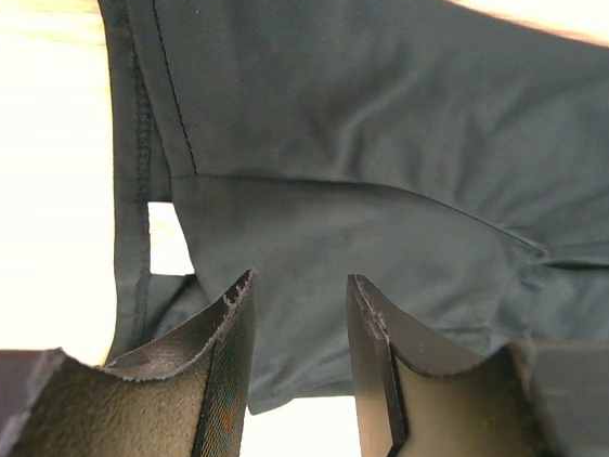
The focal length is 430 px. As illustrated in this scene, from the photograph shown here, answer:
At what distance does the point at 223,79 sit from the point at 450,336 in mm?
200

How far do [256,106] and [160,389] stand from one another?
136 millimetres

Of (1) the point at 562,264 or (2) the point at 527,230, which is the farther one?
(1) the point at 562,264

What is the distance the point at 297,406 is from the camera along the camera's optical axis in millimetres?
267

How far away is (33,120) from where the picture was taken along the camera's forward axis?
153mm

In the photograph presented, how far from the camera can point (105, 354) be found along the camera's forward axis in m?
0.213

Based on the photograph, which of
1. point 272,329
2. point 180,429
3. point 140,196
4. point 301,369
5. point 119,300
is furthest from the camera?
point 301,369

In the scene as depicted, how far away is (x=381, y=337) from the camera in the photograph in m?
0.089

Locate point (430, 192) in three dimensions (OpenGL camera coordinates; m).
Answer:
(0.062, 0.018, -0.208)

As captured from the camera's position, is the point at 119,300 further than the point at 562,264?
No

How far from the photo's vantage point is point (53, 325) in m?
0.197

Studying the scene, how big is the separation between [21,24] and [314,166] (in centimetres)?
11.5

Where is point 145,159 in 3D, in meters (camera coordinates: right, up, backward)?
(-0.062, 0.027, -0.168)

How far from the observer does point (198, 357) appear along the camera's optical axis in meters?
0.076

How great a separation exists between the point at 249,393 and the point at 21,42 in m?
0.201

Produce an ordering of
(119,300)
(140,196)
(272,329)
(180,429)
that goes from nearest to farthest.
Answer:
(180,429), (140,196), (119,300), (272,329)

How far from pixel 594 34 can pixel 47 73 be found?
0.739 feet

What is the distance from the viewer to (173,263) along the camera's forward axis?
0.195m

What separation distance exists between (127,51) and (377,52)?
0.094 meters

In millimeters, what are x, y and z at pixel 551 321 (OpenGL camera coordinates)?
(168, -63, -284)

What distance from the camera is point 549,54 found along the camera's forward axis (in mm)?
186

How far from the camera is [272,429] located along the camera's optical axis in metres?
0.273
